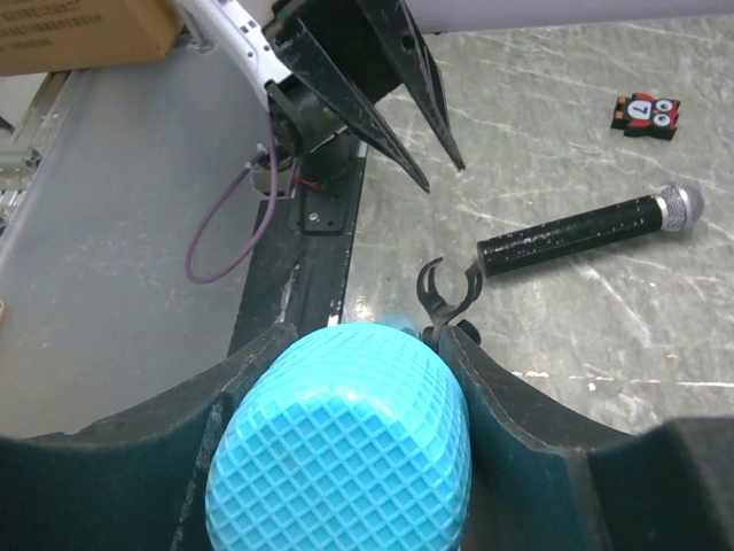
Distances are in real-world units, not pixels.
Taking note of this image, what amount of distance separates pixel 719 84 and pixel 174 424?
29.14 inches

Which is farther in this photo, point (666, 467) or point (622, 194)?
point (622, 194)

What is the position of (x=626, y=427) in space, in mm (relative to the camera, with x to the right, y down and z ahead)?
(236, 138, 441)

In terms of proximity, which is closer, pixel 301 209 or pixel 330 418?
pixel 330 418

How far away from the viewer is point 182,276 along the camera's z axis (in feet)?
2.006

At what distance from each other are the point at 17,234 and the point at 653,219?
0.803 m

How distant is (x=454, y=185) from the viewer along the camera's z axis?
60.0cm

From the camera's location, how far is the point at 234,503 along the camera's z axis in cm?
8.2

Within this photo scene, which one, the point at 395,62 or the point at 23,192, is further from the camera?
the point at 23,192

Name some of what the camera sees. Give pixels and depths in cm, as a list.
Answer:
- clip (444,310): 52.4 cm
- cardboard box (51,29): 78.2 cm

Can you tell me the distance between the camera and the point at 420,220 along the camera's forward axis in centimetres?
58.6

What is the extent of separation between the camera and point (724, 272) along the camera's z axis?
0.487m

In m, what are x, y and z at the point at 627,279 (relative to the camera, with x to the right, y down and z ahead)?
(0.270, 0.004, 0.503)

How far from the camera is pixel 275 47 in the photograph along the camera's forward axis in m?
0.265

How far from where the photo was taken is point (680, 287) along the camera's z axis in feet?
1.602

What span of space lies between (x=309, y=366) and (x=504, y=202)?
1.716 ft

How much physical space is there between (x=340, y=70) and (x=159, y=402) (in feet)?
0.778

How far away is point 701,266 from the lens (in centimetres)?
49.4
